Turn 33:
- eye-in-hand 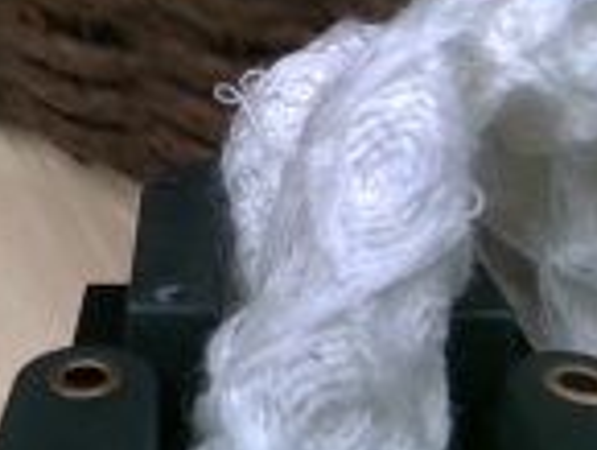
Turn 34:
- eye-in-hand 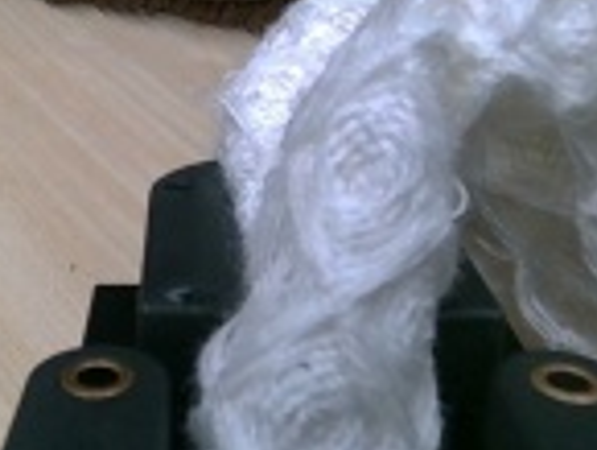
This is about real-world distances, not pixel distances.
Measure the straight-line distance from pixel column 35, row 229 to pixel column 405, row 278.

12.2 cm.

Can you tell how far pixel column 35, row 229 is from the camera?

17.5 cm.

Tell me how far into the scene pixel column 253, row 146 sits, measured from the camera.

9.0 cm.

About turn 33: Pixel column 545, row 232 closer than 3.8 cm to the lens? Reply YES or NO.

NO.

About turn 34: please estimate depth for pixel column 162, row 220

9.4 cm.

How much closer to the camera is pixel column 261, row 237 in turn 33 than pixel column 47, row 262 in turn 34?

9.2 cm.

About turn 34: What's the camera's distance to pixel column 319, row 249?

7.0 cm.

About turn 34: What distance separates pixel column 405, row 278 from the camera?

7.0 cm.

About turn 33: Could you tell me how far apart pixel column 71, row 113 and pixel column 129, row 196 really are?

2.3 cm.

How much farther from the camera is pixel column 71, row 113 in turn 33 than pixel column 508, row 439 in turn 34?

7.7 cm.

